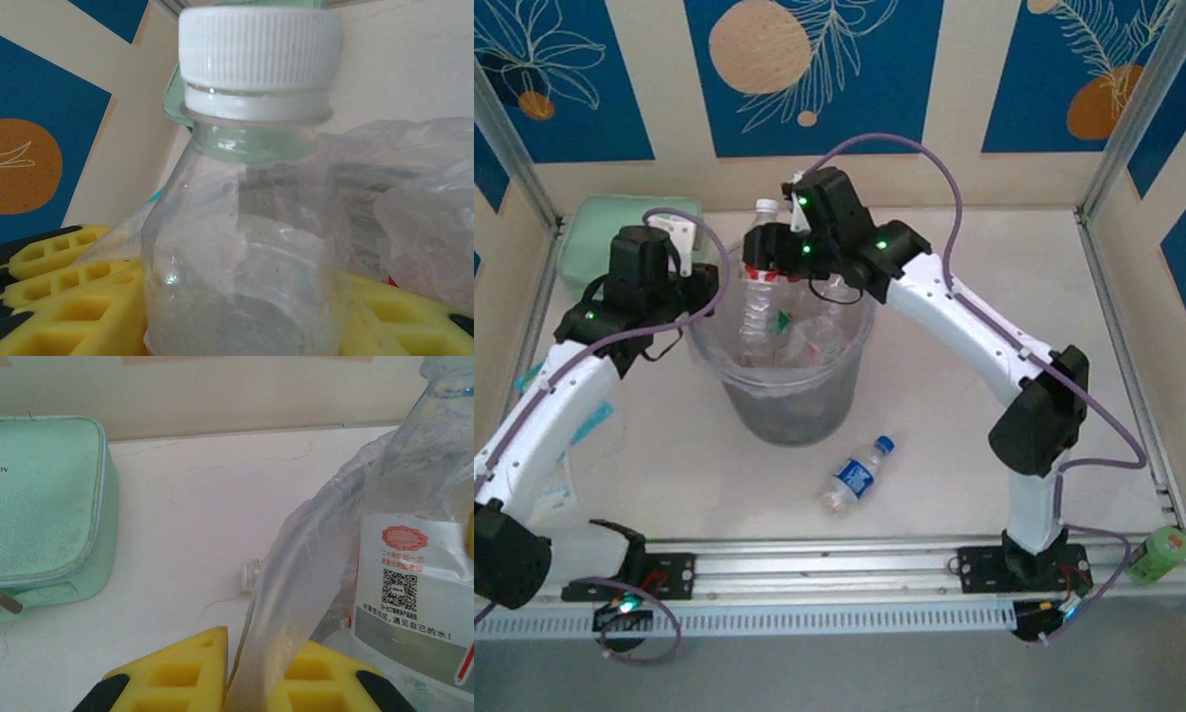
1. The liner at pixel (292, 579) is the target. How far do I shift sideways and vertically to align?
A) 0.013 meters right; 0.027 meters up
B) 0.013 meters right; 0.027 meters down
A
